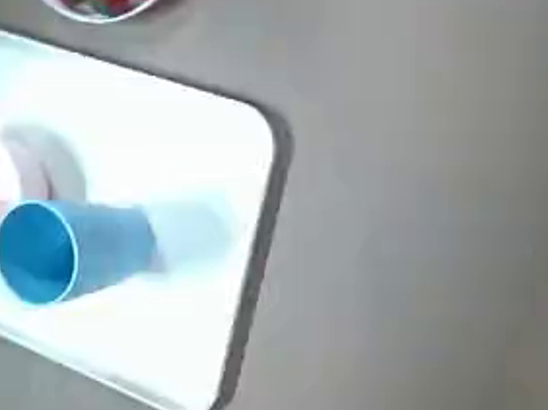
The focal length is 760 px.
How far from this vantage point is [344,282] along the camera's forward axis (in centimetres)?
56.9

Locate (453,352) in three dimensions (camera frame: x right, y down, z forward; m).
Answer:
(0.131, 0.107, 0.531)

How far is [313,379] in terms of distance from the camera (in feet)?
1.920

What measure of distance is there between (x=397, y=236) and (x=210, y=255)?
15.8cm

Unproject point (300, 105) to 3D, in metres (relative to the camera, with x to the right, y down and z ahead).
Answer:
(0.022, -0.074, 0.580)

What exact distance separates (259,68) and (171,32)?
8.5 centimetres

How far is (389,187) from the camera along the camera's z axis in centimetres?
54.9

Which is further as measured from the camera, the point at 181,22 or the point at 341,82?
the point at 181,22

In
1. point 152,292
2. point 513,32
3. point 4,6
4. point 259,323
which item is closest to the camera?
point 513,32

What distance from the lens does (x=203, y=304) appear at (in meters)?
0.624

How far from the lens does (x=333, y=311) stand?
575mm

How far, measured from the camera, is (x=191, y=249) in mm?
627

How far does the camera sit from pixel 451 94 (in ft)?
1.720

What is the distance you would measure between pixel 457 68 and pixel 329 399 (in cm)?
26.8

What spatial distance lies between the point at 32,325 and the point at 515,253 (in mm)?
441

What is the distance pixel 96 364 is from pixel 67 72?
0.251 meters

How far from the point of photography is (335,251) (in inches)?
22.52

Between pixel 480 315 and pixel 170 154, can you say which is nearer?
pixel 480 315

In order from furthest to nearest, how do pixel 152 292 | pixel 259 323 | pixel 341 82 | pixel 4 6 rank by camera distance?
1. pixel 4 6
2. pixel 152 292
3. pixel 259 323
4. pixel 341 82

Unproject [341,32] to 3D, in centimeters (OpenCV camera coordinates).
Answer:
(5.1, -12.7, 56.2)

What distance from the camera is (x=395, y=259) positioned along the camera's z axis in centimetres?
54.9

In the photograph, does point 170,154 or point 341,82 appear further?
point 170,154

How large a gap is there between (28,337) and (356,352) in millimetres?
319
